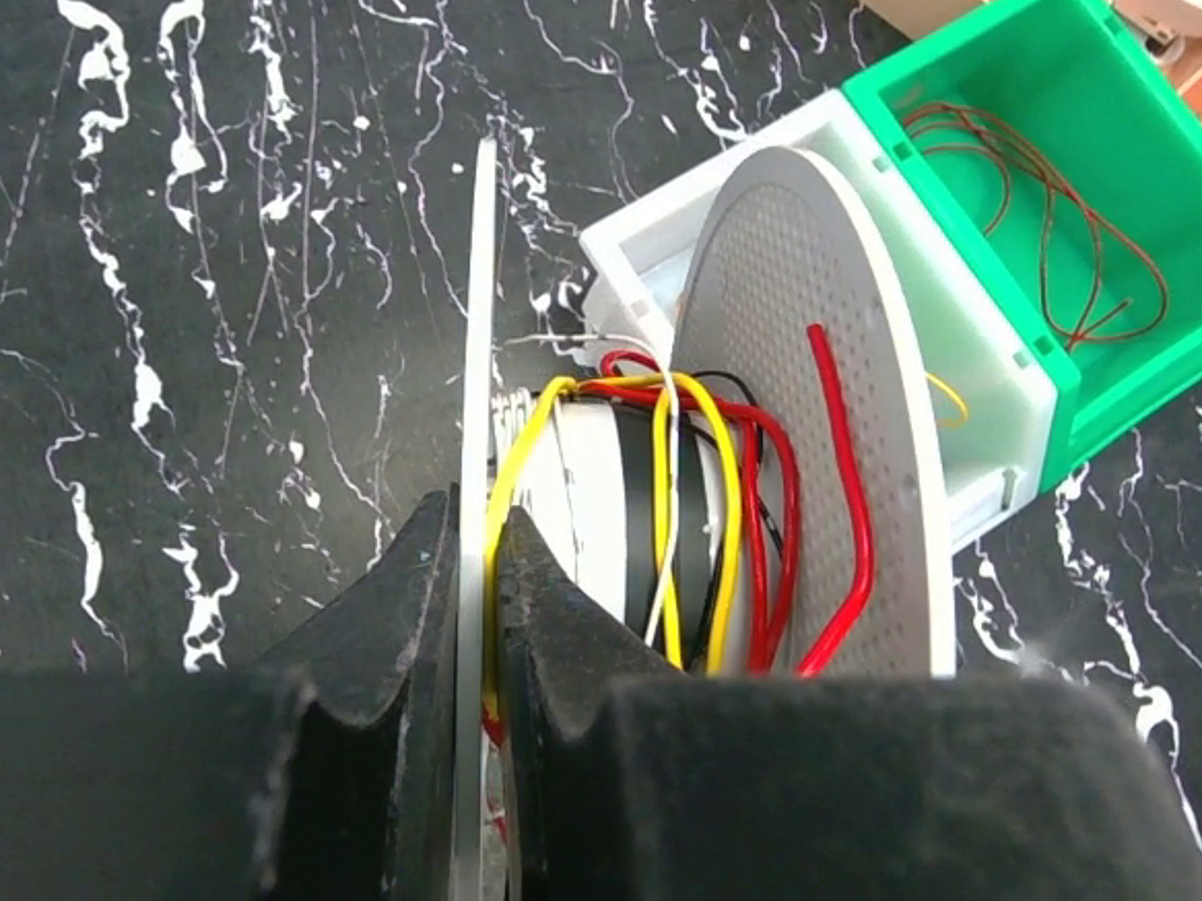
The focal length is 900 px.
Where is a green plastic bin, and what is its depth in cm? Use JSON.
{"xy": [1038, 60], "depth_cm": 38.3}
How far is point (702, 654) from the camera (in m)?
0.17
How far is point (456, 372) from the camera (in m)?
0.39
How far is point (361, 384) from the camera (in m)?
0.39
